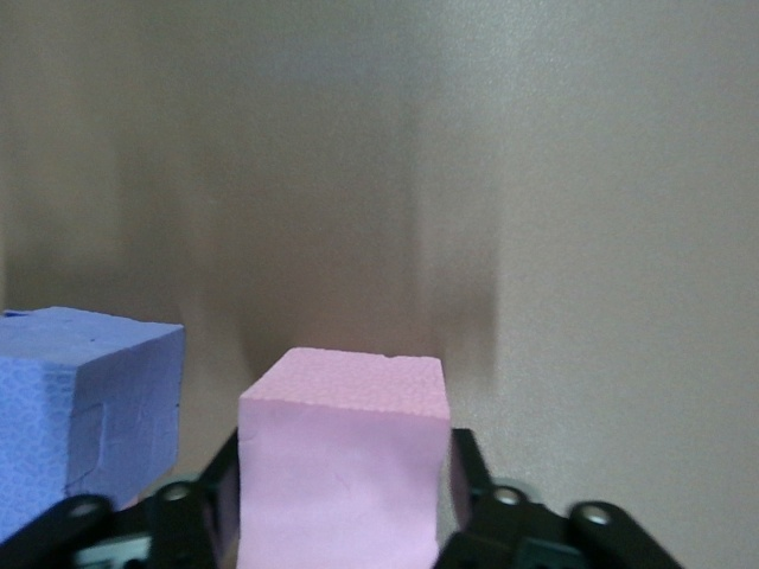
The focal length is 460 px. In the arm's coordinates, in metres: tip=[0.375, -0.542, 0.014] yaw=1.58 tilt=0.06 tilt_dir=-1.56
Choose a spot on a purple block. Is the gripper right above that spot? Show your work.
Purple block: at (90, 379)
Going straight down, the gripper lands at: (354, 463)
Offset right in the picture ≈ -0.073 m
Offset up in the picture ≈ 0.041 m
Picture right, in the arm's axes = (cos(yaw), sin(yaw)) = (cos(1.58), sin(1.58)) = (-0.009, 1.000)
Picture up, in the arm's axes = (-sin(yaw), cos(yaw)) = (-1.000, -0.009)
Move = offset right × picture right + offset up × picture up = -0.073 × (-0.009, 1.000) + 0.041 × (-1.000, -0.009) = (-0.040, -0.073) m
New position = tip + move = (0.375, -0.542) + (-0.040, -0.073) = (0.335, -0.615) m
Length of the move = √((-0.040)² + (-0.073)²) = 0.083 m
Lined up (within 0.02 m)? 0.083 ≥ 0.02, so no
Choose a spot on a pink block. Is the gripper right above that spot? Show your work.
Pink block: at (344, 429)
Going straight down, the gripper lands at: (354, 463)
Offset right in the picture ≈ 0.003 m
Offset up in the picture ≈ 0.029 m
Picture right, in the arm's axes = (cos(yaw), sin(yaw)) = (cos(1.58), sin(1.58)) = (-0.009, 1.000)
Picture up, in the arm's axes = (-sin(yaw), cos(yaw)) = (-1.000, -0.009)
Move = offset right × picture right + offset up × picture up = 0.003 × (-0.009, 1.000) + 0.029 × (-1.000, -0.009) = (-0.029, 0.003) m
New position = tip + move = (0.375, -0.542) + (-0.029, 0.003) = (0.346, -0.539) m
Length of the move = √((-0.029)² + 0.003²) = 0.029 m
Lined up (within 0.02 m)? 0.029 ≥ 0.02, so no
